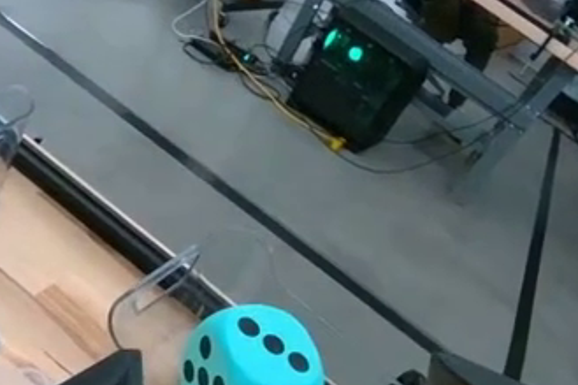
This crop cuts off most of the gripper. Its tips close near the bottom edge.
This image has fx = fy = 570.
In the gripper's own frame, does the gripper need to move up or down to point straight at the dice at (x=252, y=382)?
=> Down.
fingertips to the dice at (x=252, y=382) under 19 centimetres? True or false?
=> False.
